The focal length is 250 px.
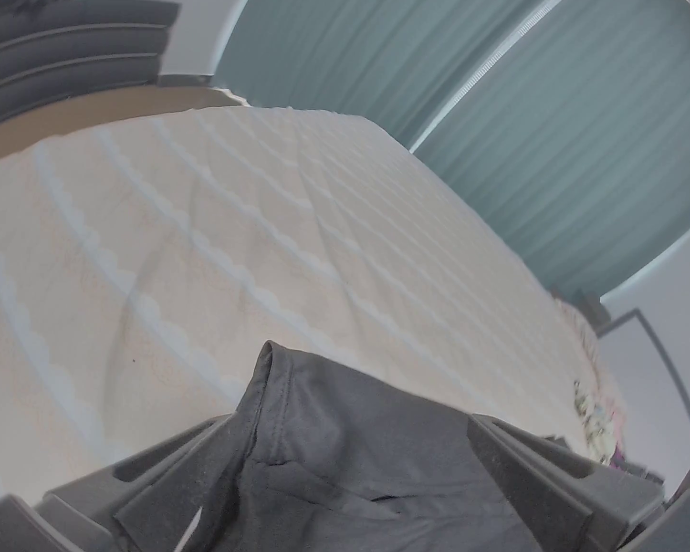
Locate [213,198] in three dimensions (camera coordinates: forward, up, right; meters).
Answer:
(0.249, 0.087, -0.144)

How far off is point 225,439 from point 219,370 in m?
0.084

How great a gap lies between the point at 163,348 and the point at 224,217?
149mm

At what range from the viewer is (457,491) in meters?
0.160

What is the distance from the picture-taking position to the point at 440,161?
1404 millimetres

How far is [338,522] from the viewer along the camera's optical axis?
10.8 centimetres

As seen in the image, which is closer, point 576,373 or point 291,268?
point 291,268

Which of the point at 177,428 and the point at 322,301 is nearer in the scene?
the point at 177,428

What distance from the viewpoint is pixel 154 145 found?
242mm

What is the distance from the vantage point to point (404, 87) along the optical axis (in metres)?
1.244

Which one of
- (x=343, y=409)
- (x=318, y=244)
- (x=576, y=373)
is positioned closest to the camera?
(x=343, y=409)

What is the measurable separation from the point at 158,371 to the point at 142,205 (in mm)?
160

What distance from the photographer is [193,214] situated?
22.2cm

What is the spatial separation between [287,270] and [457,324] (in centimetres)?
26.9

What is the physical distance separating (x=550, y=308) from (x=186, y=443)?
136.5cm

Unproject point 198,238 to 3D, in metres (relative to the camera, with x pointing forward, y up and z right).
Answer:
(0.208, 0.036, -0.134)

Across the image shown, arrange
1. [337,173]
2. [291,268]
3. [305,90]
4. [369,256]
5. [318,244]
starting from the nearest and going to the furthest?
[291,268] < [318,244] < [369,256] < [337,173] < [305,90]

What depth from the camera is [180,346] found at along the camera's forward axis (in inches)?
5.74

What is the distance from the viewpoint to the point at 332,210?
1.186ft

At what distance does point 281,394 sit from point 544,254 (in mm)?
1960

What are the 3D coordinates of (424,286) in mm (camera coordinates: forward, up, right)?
(369, -15, 121)

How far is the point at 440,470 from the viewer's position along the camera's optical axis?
0.551 ft

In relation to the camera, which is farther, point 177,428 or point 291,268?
point 291,268
